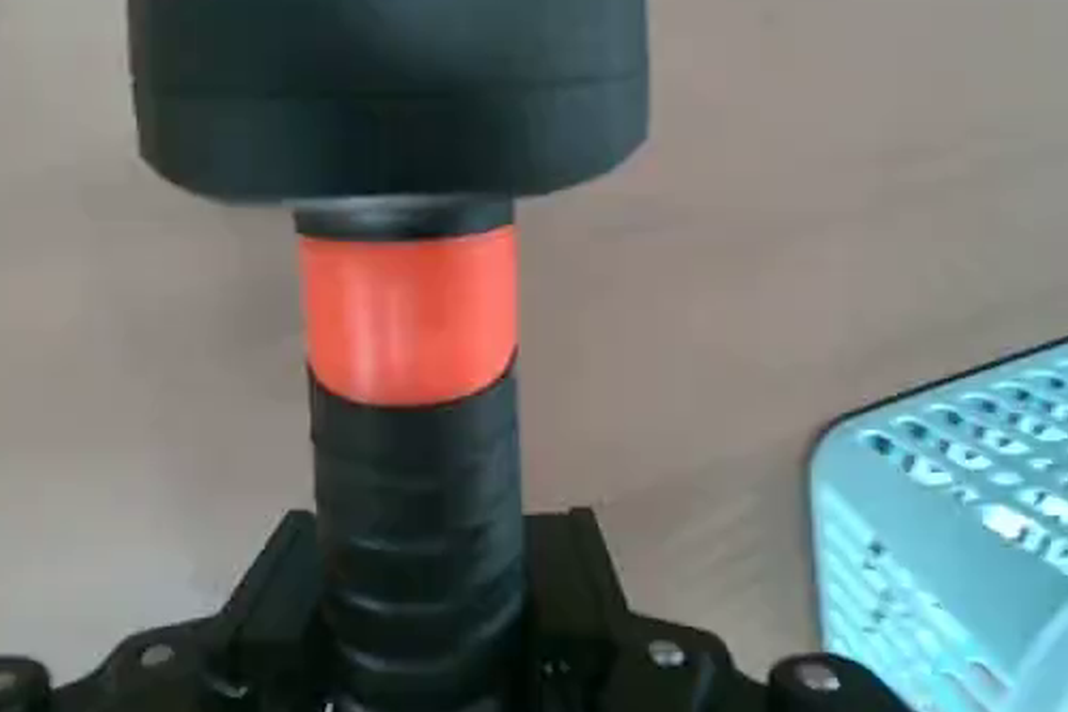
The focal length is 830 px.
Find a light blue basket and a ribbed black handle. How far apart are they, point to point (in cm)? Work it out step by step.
Light blue basket: at (992, 505), depth ≈ 32.1 cm
Ribbed black handle: at (417, 484), depth ≈ 9.8 cm
Difference in the image plane ≈ 21.4 cm
Depth difference = 32.1 − 9.8 = 22.3 cm
Straight-line distance = √(difference in the image plane² + depth difference²) = √(21.4² + 22.3²) = 30.9 cm
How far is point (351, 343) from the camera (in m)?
0.094
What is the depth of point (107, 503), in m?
0.345
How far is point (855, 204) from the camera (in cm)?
38.4
